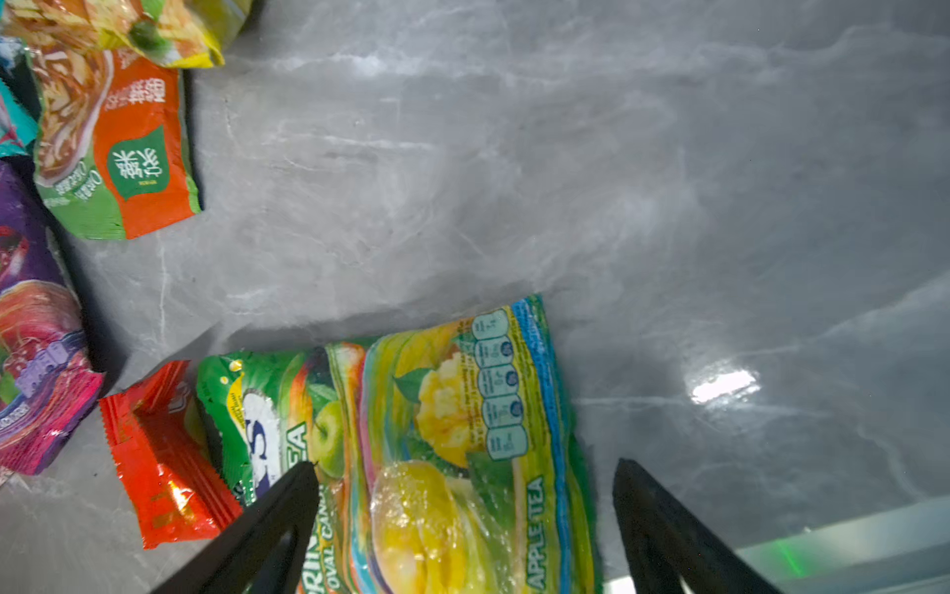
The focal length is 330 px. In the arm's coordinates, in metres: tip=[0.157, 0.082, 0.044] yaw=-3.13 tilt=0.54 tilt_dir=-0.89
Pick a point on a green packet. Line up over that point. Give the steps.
Green packet: at (430, 419)
Where the gripper would land: (467, 466)
Offset right in the image ≈ -0.013 m
Offset up in the image ≈ 0.011 m
Image right, in the arm's axes = (cos(yaw), sin(yaw)) = (cos(-3.13), sin(-3.13)) = (-1.000, -0.012)
Image up, in the arm's axes = (-sin(yaw), cos(yaw)) = (0.012, -1.000)
Move = offset right × image right + offset up × image up = -0.013 × (-1.000, -0.012) + 0.011 × (0.012, -1.000) = (0.013, -0.011) m
New position = tip + move = (0.157, 0.082) + (0.013, -0.011) = (0.170, 0.071) m
Length of the move = √(0.013² + (-0.011)²) = 0.017 m
Lined up before the move (within 0.02 m)? 0.017 < 0.02, so yes
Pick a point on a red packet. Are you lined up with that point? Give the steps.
Red packet: at (183, 500)
Where the gripper would land: (467, 466)
Offset right in the image ≈ -0.130 m
Offset up in the image ≈ -0.038 m
Image right, in the arm's axes = (cos(yaw), sin(yaw)) = (cos(-3.13), sin(-3.13)) = (-1.000, -0.012)
Image up, in the arm's axes = (-sin(yaw), cos(yaw)) = (0.012, -1.000)
Move = offset right × image right + offset up × image up = -0.130 × (-1.000, -0.012) + (-0.038) × (0.012, -1.000) = (0.130, 0.040) m
New position = tip + move = (0.157, 0.082) + (0.130, 0.040) = (0.287, 0.122) m
Length of the move = √(0.130² + 0.040²) = 0.136 m
Lined up (within 0.02 m)? 0.136 ≥ 0.02, so no
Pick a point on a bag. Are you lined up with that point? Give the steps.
Bag: at (117, 188)
Where the gripper would land: (467, 466)
Offset right in the image ≈ -0.207 m
Offset up in the image ≈ 0.096 m
Image right, in the arm's axes = (cos(yaw), sin(yaw)) = (cos(-3.13), sin(-3.13)) = (-1.000, -0.012)
Image up, in the arm's axes = (-sin(yaw), cos(yaw)) = (0.012, -1.000)
Move = offset right × image right + offset up × image up = -0.207 × (-1.000, -0.012) + 0.096 × (0.012, -1.000) = (0.208, -0.094) m
New position = tip + move = (0.157, 0.082) + (0.208, -0.094) = (0.365, -0.012) m
Length of the move = √(0.208² + (-0.094)²) = 0.228 m
Lined up (within 0.02 m)? 0.228 ≥ 0.02, so no
